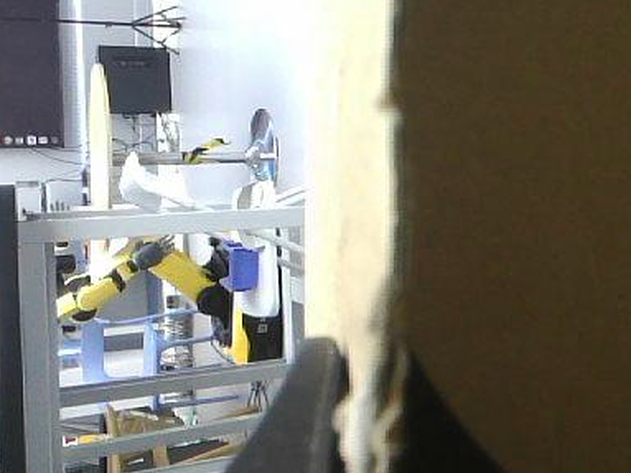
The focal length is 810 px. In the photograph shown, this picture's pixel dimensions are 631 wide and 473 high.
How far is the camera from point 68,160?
5.70 meters

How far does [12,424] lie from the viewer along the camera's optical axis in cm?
192.2

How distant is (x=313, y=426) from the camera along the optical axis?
9.1 centimetres

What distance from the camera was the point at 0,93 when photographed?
5511 millimetres

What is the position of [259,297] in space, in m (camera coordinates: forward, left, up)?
(3.572, 0.242, -0.263)

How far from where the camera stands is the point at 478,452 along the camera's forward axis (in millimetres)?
85

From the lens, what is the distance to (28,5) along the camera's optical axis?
5516 millimetres

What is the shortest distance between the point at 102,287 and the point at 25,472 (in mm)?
3935

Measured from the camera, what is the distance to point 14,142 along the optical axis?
18.277ft

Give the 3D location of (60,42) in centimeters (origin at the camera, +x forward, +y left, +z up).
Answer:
(561.5, 175.0, 134.0)

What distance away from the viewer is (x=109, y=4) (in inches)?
226.56

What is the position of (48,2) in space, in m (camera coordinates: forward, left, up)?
(5.558, 1.813, 1.598)

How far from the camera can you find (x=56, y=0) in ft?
18.30

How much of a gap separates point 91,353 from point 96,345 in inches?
2.60

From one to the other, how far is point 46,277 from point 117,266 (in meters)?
3.92
